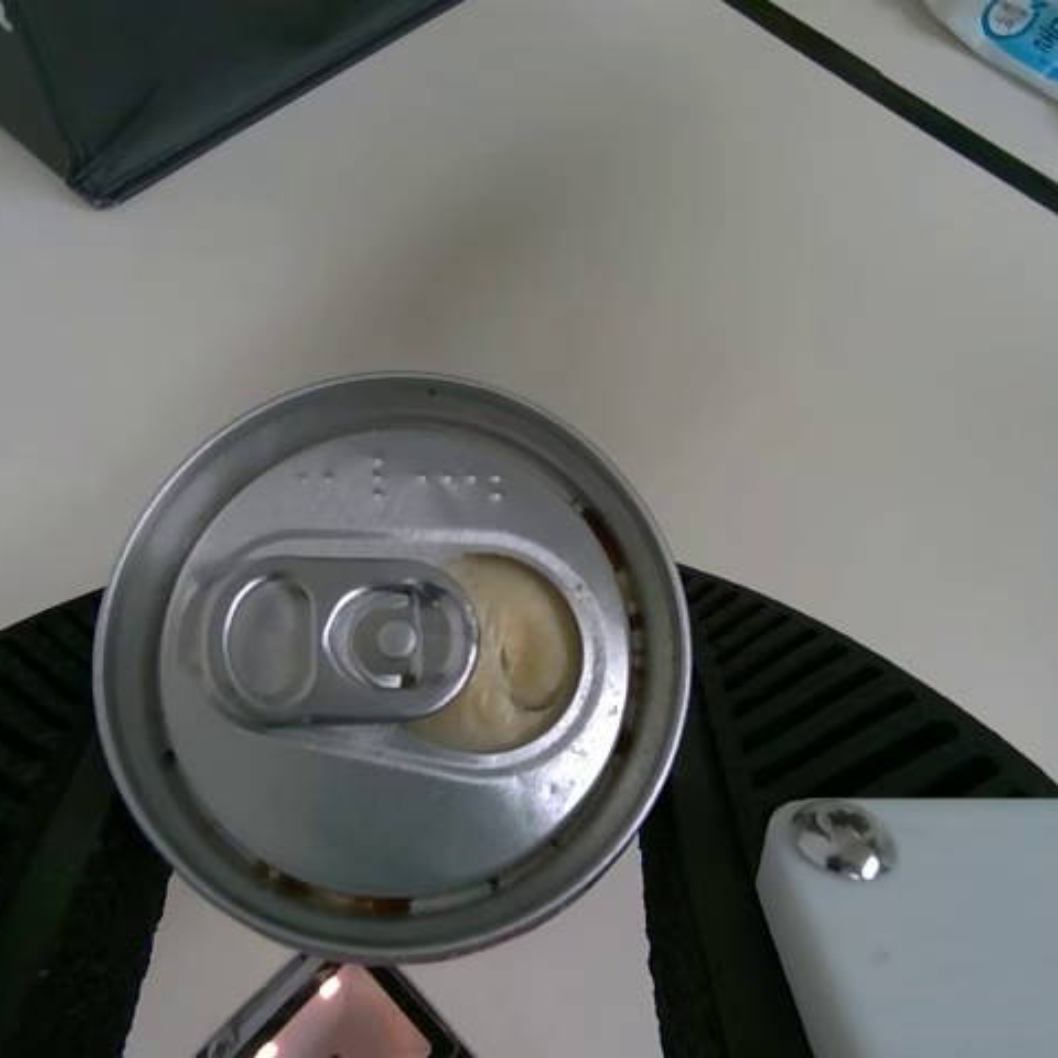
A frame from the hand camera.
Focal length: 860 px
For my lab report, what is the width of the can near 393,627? About 6.3 centimeters
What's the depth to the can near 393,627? About 8.9 centimeters
